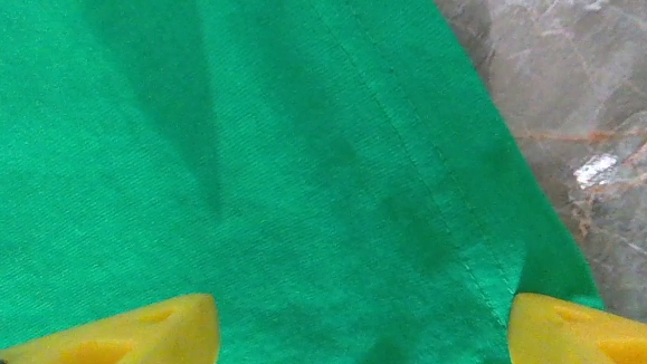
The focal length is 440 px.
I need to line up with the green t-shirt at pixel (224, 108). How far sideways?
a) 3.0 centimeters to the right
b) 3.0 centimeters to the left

b)

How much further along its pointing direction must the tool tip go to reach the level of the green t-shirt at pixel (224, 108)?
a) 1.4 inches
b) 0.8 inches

b)

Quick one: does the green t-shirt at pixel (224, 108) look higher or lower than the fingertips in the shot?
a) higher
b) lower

a)

